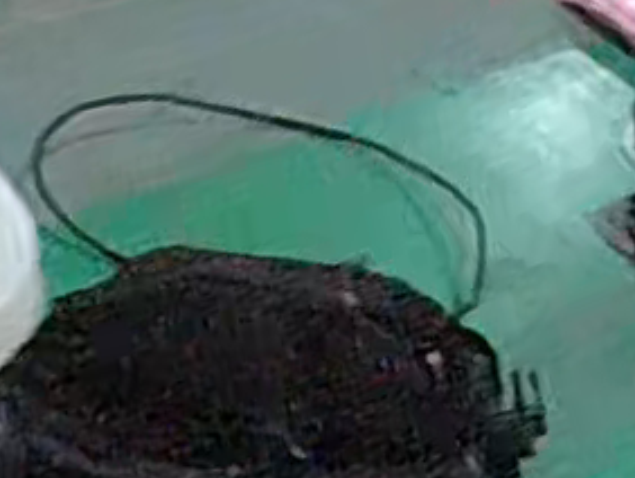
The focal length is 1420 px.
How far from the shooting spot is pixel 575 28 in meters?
1.299

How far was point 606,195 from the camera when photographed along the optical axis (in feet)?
3.395

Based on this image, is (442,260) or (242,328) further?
(442,260)

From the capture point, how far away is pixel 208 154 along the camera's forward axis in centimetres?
106.0

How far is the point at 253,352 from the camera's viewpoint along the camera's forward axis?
816mm

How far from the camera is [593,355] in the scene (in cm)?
89.5

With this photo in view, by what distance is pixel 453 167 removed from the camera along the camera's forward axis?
105.2 centimetres

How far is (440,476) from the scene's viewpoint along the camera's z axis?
807 mm

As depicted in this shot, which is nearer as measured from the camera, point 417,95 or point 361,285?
point 361,285

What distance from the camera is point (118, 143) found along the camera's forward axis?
105.9 centimetres

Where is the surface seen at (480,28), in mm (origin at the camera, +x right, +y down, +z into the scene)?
(143, -185, 1245)

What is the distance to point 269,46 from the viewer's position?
3.899ft

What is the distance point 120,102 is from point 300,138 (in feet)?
0.449

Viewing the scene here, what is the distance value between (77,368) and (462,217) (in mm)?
325

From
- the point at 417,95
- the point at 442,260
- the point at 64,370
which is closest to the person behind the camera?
the point at 64,370

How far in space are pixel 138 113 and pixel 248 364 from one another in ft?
1.072

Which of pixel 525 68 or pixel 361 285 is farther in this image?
pixel 525 68

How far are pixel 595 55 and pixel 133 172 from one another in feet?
1.513

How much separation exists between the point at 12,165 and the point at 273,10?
315mm

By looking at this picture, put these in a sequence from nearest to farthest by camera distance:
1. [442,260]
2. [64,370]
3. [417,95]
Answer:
[64,370] → [442,260] → [417,95]

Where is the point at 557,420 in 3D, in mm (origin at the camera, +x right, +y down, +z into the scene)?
(144, 109, 848)

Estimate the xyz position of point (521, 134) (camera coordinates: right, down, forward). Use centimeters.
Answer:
(16.0, -8.2, 110.9)

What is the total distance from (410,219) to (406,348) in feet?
0.626
